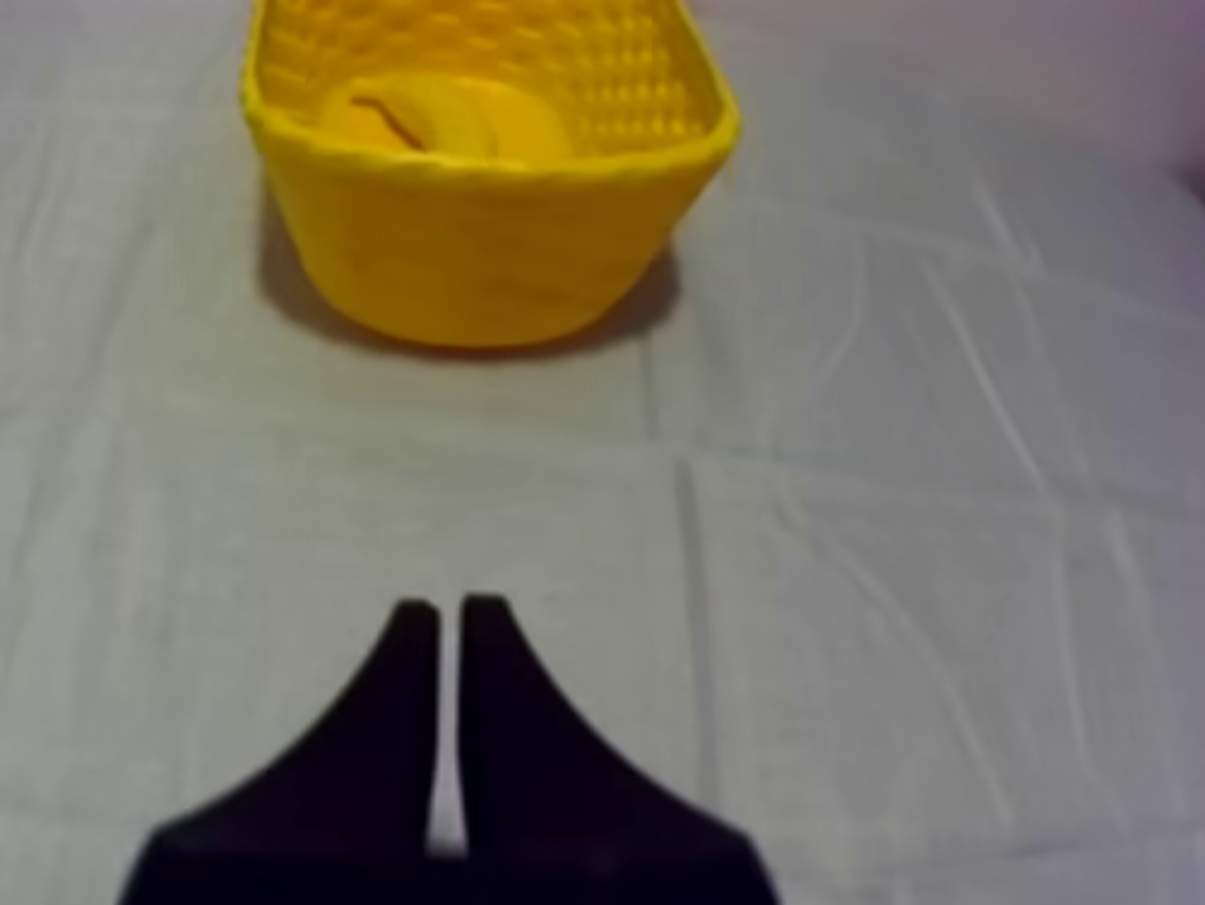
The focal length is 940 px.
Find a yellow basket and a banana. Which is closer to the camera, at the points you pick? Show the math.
Yellow basket: at (484, 227), depth ≈ 29.7 cm
Banana: at (446, 114), depth ≈ 44.6 cm
Comparison: 29.7 < 44.6
Closer to the camera: yellow basket
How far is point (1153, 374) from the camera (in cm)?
45.0
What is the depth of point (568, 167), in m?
0.281
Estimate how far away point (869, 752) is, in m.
0.295
